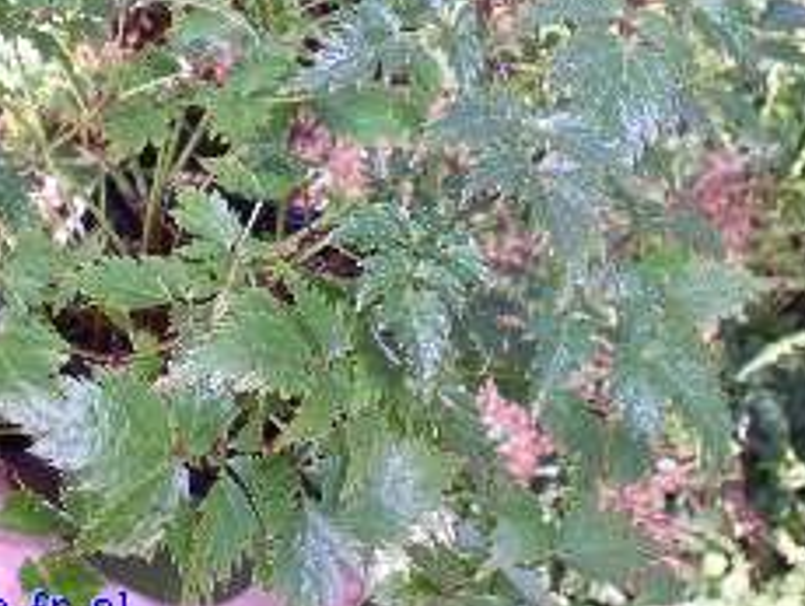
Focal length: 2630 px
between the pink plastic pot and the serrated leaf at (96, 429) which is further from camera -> pink plastic pot
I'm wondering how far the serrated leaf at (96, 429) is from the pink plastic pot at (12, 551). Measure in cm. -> 22.0
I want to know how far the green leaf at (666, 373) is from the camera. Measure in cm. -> 89.8
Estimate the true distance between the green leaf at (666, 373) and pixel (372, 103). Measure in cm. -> 13.9
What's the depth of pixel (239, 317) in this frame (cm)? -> 84.1
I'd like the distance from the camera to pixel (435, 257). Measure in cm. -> 85.8
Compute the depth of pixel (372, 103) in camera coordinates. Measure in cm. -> 93.2
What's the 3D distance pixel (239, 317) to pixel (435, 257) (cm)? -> 6.8
